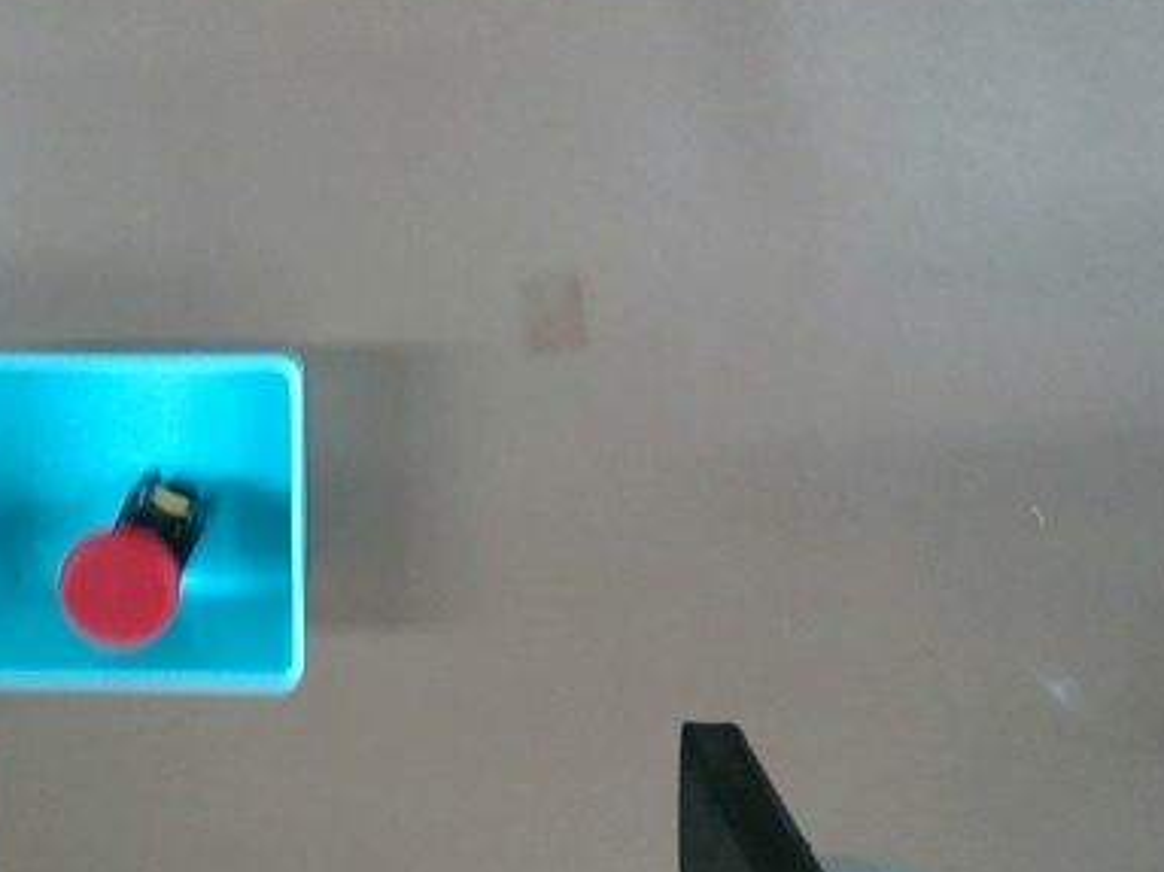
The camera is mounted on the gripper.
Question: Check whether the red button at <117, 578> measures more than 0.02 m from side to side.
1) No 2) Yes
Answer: 2

